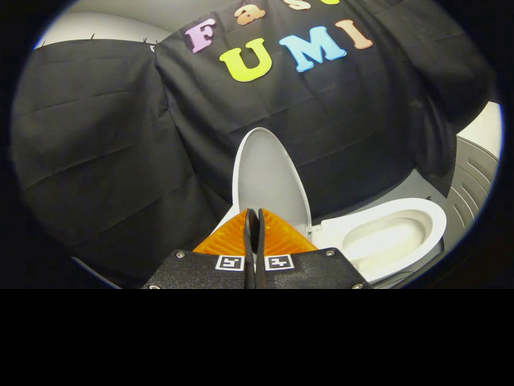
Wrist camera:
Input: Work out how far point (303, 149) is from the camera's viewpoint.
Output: About 991 millimeters.
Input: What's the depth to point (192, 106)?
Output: About 1022 millimeters.
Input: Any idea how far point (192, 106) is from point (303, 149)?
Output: About 775 millimeters.
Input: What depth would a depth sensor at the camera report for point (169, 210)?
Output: About 849 millimeters.
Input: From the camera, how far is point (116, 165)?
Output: About 651 millimeters.
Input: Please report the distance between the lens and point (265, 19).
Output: About 825 millimeters.
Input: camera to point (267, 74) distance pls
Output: About 917 millimeters.
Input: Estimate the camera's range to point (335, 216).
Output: About 1037 millimeters.
